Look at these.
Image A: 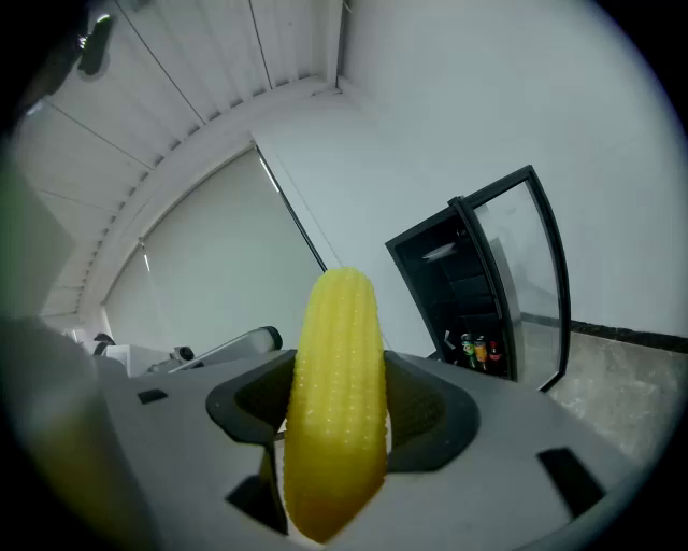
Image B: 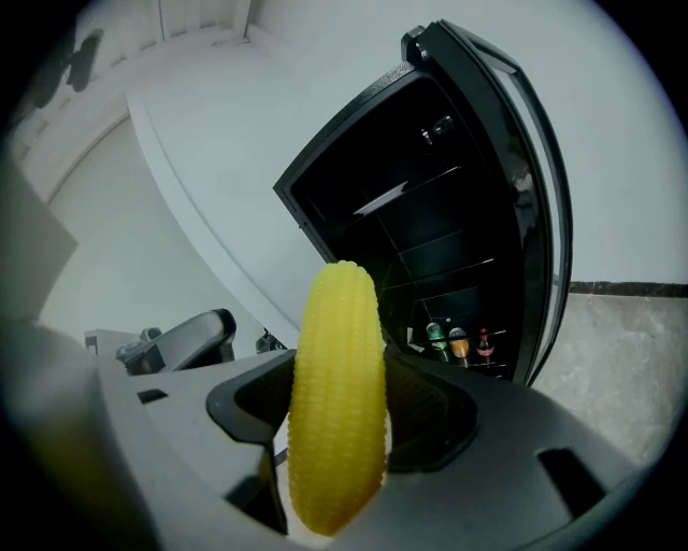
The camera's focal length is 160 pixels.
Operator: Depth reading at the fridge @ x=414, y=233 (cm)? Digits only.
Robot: 56.5
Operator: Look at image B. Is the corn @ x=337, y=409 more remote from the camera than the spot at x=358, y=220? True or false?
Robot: False
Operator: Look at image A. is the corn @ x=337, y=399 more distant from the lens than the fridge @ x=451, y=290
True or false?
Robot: False
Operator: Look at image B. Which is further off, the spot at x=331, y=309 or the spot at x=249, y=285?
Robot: spot at x=249, y=285
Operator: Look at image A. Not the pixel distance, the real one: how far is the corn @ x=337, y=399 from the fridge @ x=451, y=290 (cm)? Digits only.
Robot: 103.1
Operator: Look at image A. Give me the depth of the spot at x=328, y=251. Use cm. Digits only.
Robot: 113.5
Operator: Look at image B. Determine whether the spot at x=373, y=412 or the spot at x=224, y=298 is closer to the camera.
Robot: spot at x=373, y=412
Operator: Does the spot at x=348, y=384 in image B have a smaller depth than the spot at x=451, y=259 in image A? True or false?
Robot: True
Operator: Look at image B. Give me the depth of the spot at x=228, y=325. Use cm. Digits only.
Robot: 10.4
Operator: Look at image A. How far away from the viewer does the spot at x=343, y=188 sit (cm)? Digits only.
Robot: 113.1
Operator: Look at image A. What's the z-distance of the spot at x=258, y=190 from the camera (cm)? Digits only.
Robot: 131.8
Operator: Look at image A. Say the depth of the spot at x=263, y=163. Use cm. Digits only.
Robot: 130.9
